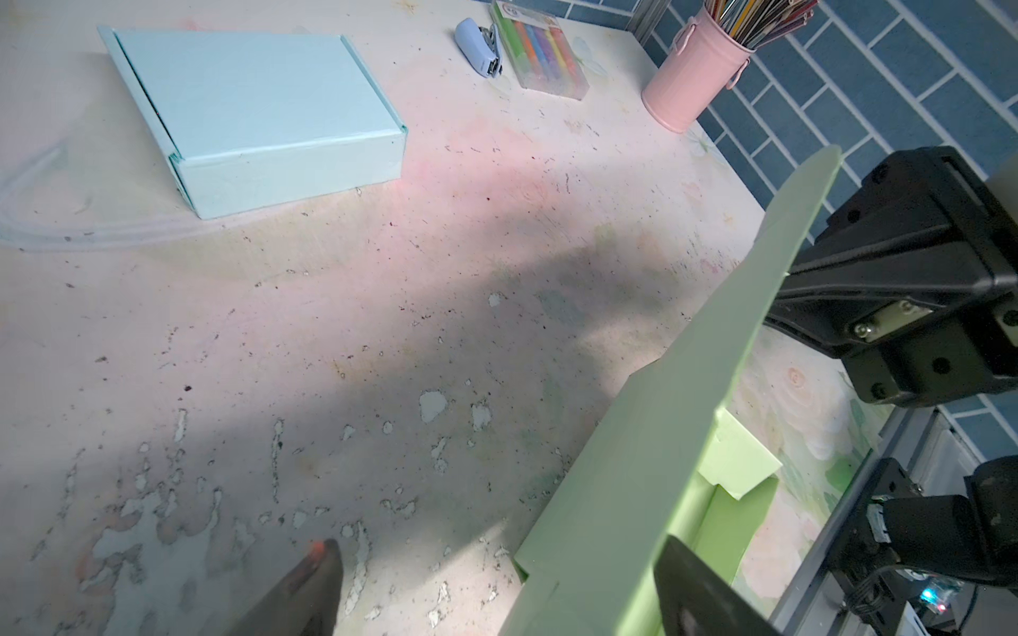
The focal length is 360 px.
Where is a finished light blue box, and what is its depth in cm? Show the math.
Pixel: (273, 120)
Endpoints: (248, 209), (254, 33)
Size in pixels = sqrt((254 - 248)^2 + (209 - 33)^2) = 176 px
Real size ≈ 12.3 cm
Depth = focal length * real size / size in pixels = 360 * 12.3 / 176 = 25.2 cm
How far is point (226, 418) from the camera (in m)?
0.20
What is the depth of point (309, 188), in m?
0.27
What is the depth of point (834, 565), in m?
0.32
